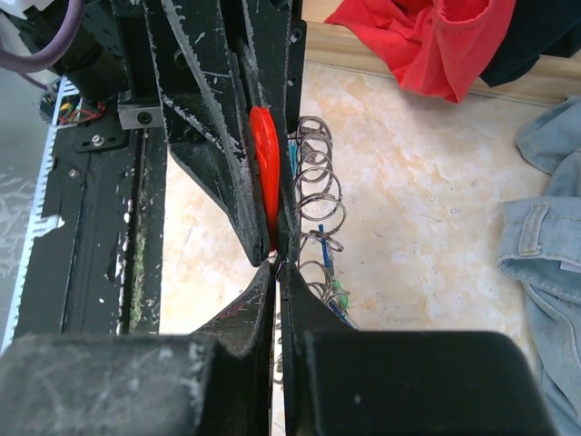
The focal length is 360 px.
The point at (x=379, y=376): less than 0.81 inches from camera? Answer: Nope
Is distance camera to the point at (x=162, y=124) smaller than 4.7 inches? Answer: Nope
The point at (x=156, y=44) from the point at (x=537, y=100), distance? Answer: 16.5 inches
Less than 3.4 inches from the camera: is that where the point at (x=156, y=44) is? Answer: Nope
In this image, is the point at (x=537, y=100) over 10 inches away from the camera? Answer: Yep
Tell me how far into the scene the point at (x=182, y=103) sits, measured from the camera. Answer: 5.2 inches
